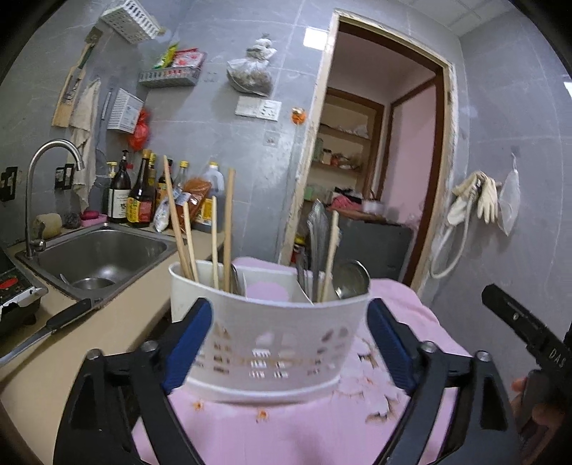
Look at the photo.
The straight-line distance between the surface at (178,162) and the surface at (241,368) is 843 mm.
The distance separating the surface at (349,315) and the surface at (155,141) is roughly 964 mm.
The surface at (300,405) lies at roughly 183 mm from the camera.
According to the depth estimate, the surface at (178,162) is 769 mm from the camera.
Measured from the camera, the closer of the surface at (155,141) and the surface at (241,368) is the surface at (241,368).
